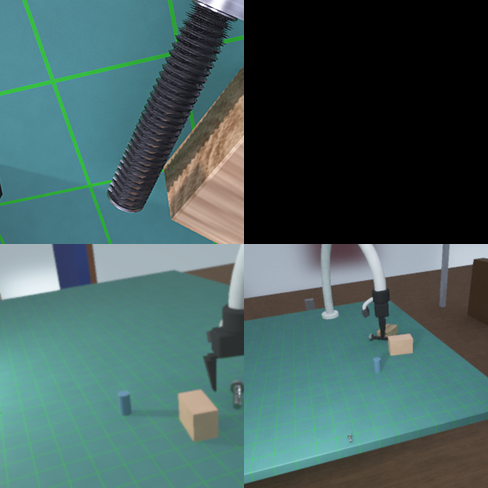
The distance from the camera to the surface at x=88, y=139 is 139 mm.
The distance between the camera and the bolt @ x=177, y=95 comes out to 109 mm.
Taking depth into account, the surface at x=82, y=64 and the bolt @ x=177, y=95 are 39 mm apart.
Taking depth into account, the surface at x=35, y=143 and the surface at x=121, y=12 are 62 mm apart.
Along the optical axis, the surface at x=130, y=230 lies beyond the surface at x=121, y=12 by 40 mm.
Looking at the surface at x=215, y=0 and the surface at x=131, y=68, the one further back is the surface at x=131, y=68.
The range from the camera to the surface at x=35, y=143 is 141 mm.
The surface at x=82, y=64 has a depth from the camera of 127 mm.
